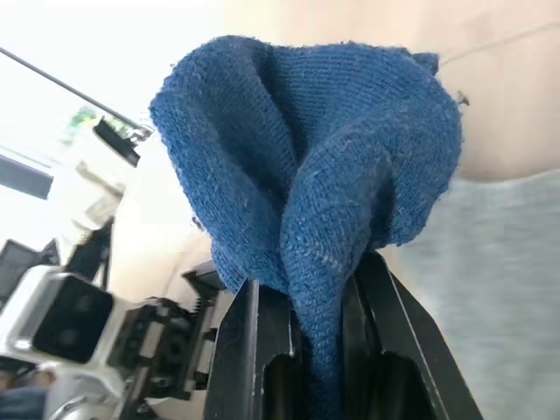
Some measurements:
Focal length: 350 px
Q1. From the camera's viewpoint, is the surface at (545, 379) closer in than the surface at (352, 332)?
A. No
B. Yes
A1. A

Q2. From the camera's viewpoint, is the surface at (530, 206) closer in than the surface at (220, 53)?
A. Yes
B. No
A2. B

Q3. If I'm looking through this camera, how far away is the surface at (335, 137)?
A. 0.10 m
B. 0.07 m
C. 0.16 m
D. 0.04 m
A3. B

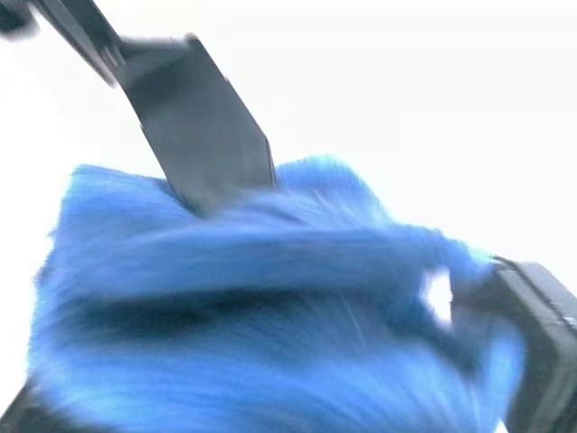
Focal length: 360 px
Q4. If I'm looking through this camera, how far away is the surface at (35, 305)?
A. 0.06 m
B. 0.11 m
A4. A

